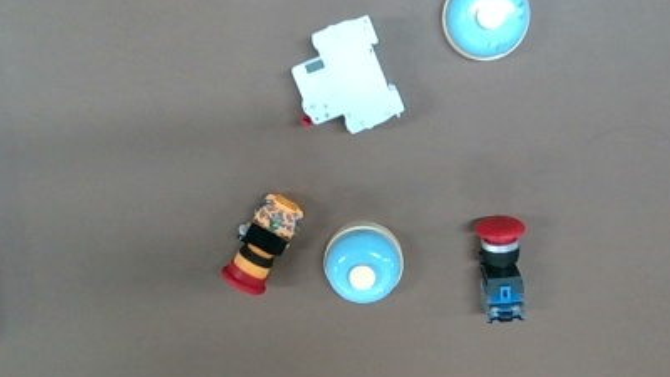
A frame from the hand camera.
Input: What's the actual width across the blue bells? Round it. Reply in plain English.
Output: Looks like 6 centimetres.
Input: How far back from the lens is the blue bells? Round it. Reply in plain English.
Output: 50 centimetres from the camera.
